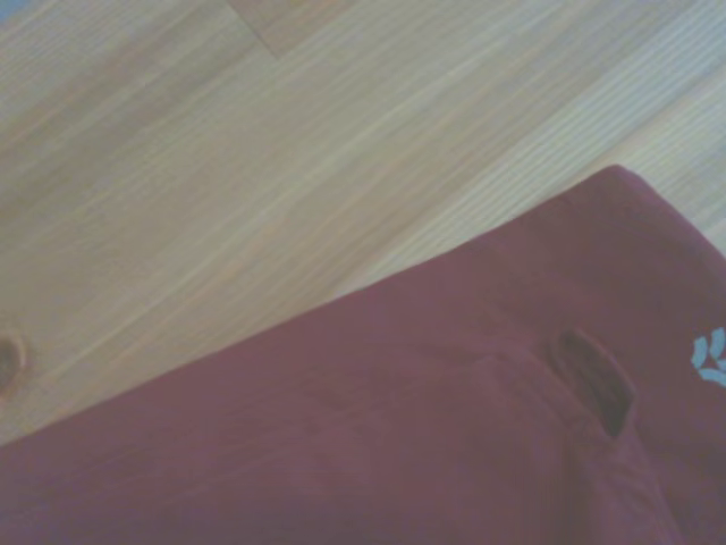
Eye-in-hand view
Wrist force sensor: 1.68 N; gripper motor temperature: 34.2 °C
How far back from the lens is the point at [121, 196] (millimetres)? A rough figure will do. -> about 238 millimeters
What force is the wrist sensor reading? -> The wrist force sensor reads 1.68 N.
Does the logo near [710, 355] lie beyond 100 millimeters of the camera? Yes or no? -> yes
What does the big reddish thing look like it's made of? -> It seems to be made of soft fabric.
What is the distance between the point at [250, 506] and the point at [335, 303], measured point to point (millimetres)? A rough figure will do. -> about 64 millimeters
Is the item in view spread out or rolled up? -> It is spread out mostly flat, with a few wrinkles.
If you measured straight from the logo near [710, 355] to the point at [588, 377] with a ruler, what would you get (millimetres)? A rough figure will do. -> about 34 millimeters
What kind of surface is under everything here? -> It is a light wooden surface with visible grain and a knot.
